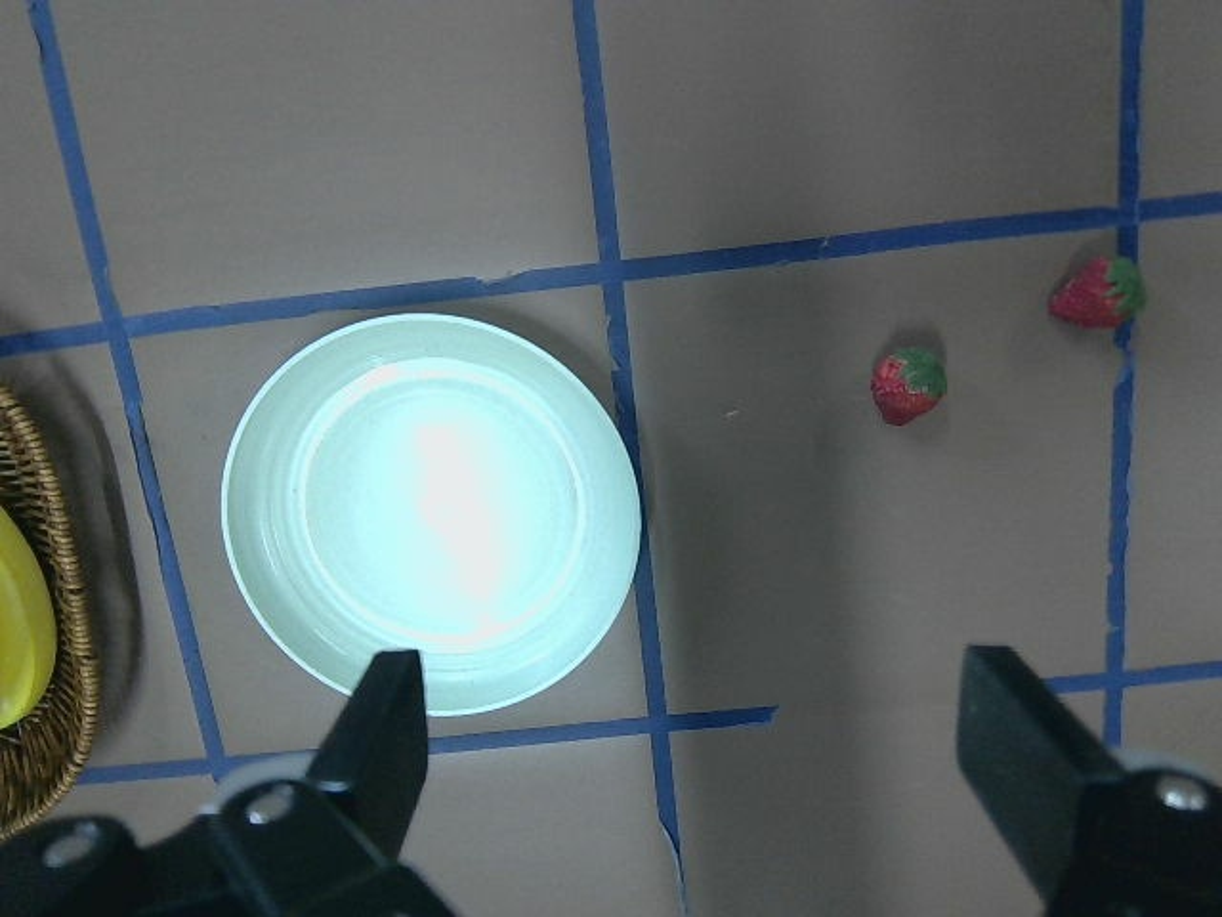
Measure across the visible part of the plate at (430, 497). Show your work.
Real size ≈ 19.8 cm
Opposite edges: (226, 460), (635, 563)
Apparent size = √((635 - 226)² + (563 - 460)²) = 422 px
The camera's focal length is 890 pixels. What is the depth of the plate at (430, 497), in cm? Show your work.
Depth = focal length · real size / apparent size = 890 · 19.8 / 422 = 41.8 cm
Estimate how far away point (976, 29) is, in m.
0.390
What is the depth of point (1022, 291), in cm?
41.7
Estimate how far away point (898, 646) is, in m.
0.460
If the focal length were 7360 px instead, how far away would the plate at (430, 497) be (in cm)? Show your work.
Depth = focal length · real size / apparent size = 7360 · 19.8 / 422 = 345.3 cm
